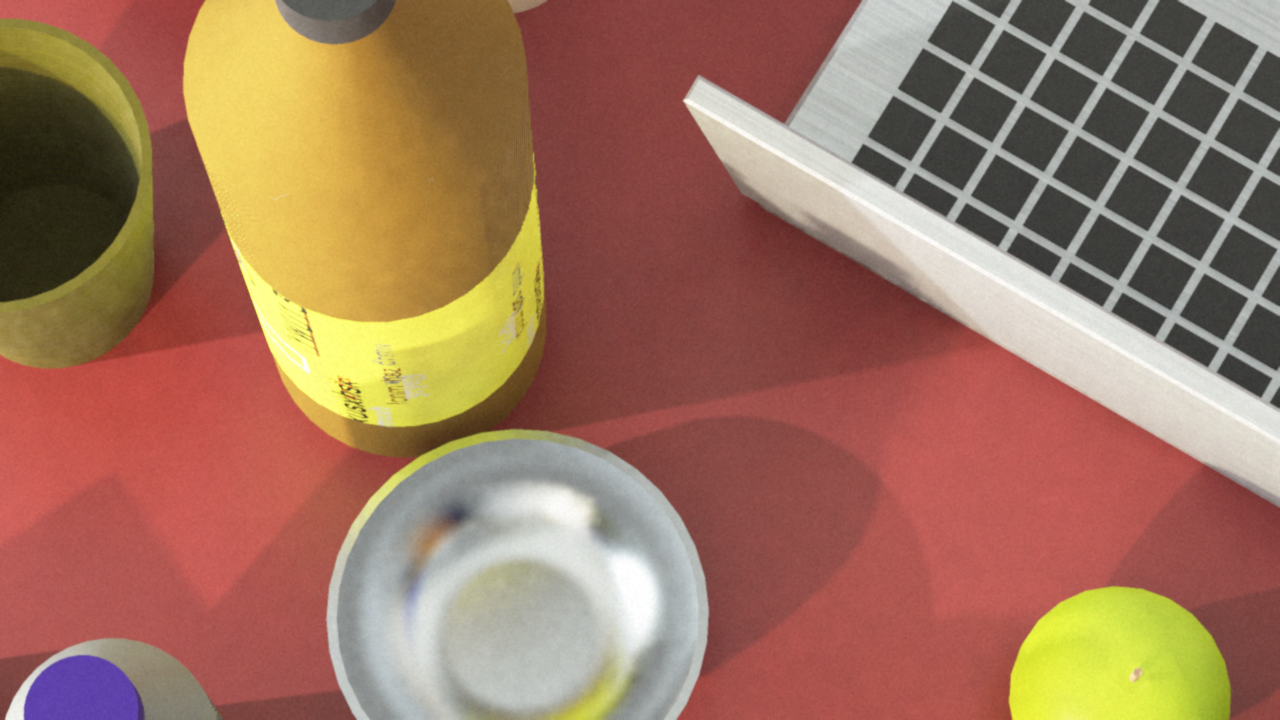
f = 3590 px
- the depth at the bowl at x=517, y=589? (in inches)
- The depth is 44.0 in.
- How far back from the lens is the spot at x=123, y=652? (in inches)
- 38.7 in or so.
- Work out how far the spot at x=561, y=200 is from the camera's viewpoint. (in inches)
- Depth: 45.5 in.
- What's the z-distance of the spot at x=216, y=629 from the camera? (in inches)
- Around 44.0 in.
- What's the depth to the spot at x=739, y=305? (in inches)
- About 45.1 in from the camera.
